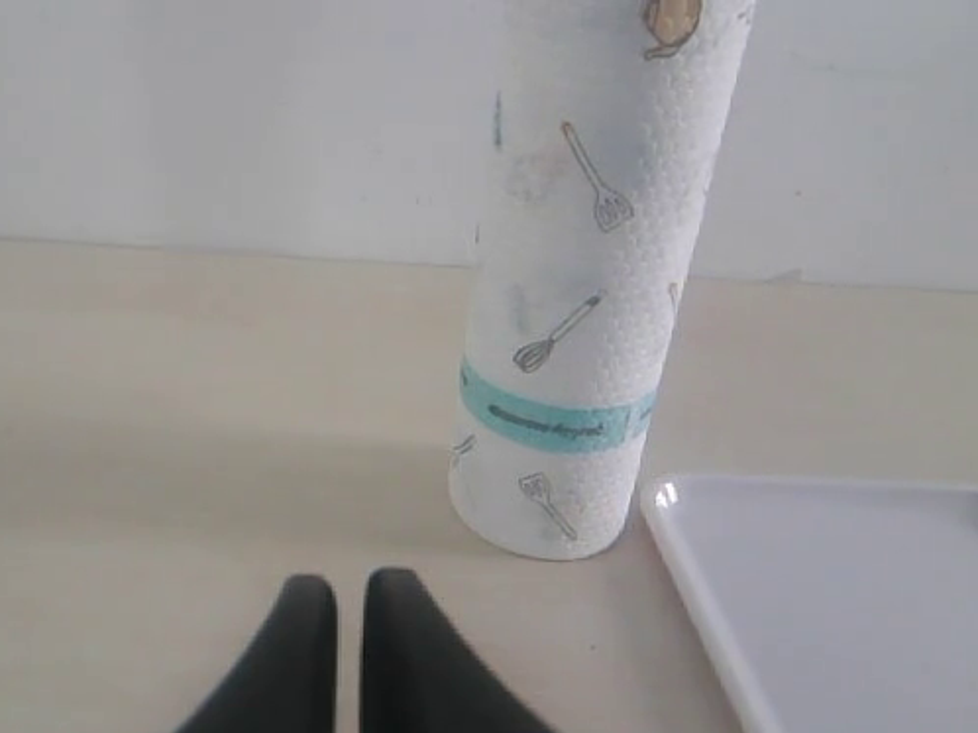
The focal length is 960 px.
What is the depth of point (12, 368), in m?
0.532
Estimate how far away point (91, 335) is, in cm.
57.0
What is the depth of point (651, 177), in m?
0.327
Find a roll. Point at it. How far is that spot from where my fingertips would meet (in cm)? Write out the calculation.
Where the fingertips would meet: at (363, 685), depth ≈ 12.0 cm
Roll: at (590, 293), depth ≈ 35.1 cm
Forward = object depth - fingertip depth = 35.1 - 12.0 = 23.1 cm
Right of the fingertips ≈ 8.5 cm
Down from the fingertips ≈ -8.0 cm
Straight-line distance = sqrt(forward^2 + right^2 + down^2) = sqrt(23.1^2 + 8.5^2 + (-8.0)^2) = 25.9 cm
